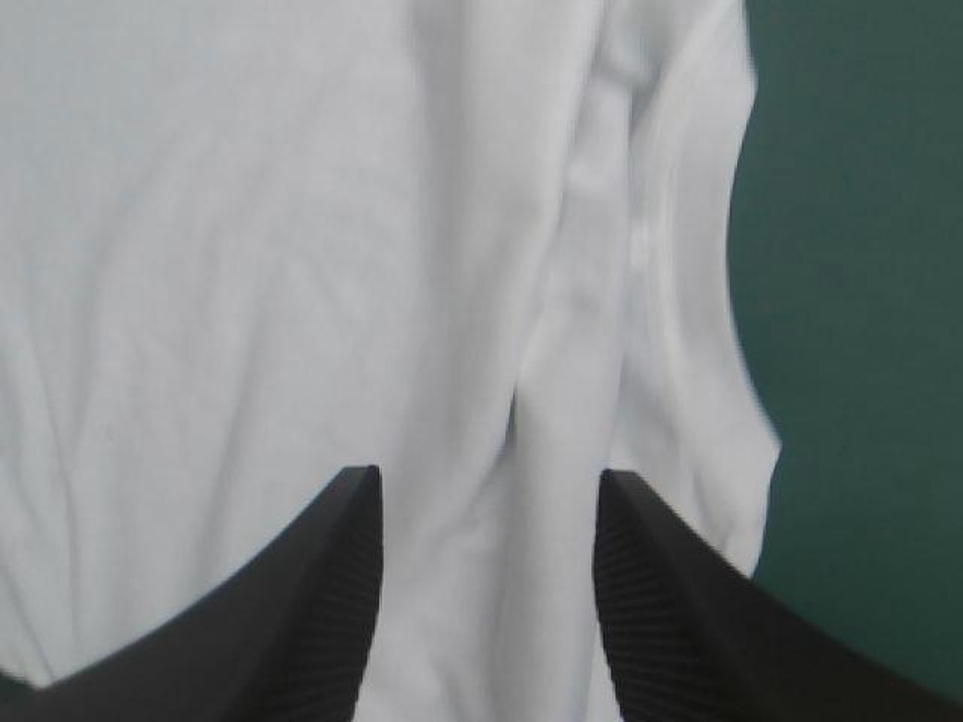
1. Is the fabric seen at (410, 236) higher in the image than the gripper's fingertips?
Yes.
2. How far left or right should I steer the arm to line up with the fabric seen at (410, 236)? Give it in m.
Left by 0.026 m.
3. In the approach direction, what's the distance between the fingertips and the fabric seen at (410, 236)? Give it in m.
0.147 m.
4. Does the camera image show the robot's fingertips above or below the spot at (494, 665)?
Above.
